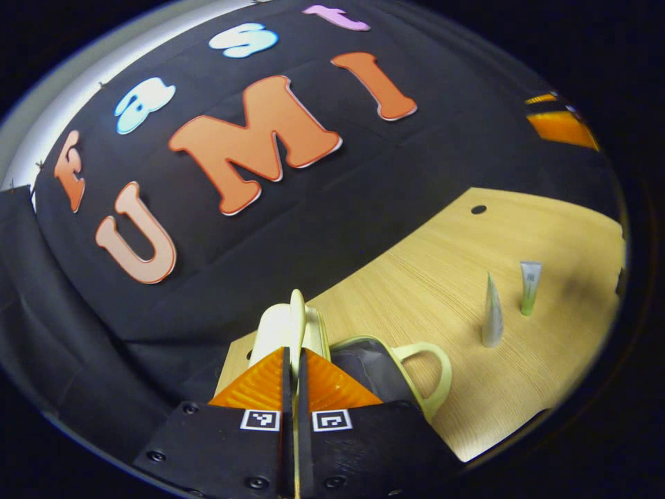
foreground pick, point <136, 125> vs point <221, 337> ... point <136, 125>
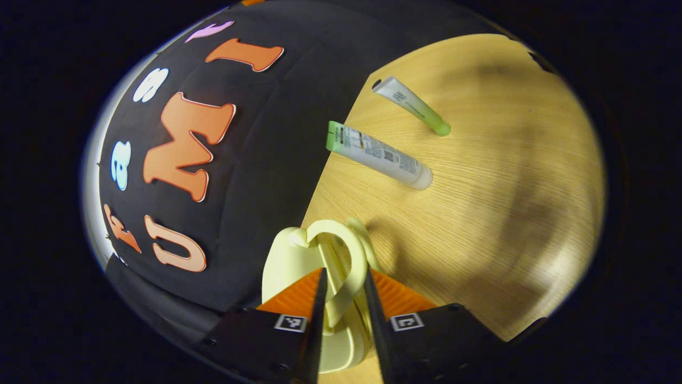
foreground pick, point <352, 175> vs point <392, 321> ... point <392, 321>
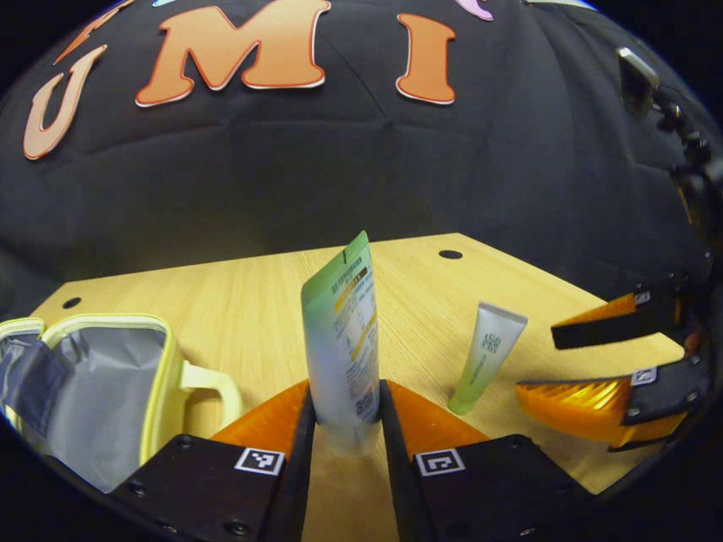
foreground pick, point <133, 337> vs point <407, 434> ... point <407, 434>
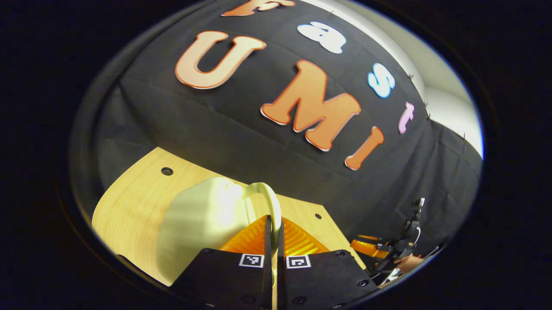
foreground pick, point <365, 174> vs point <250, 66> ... point <250, 66>
